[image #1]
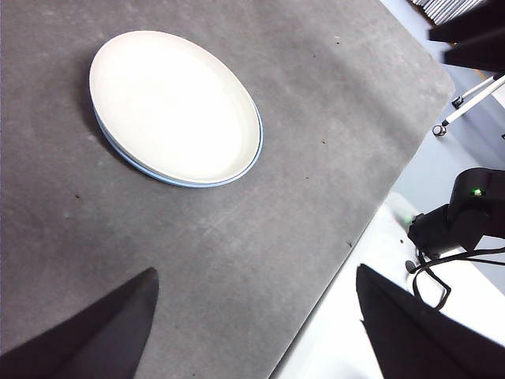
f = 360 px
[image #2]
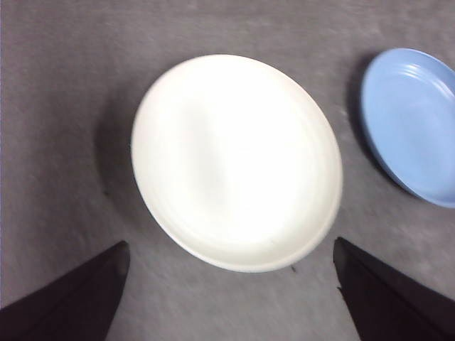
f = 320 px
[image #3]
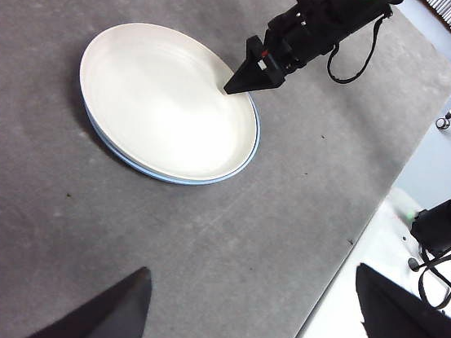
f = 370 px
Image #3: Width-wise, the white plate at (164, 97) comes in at 212 millimeters.
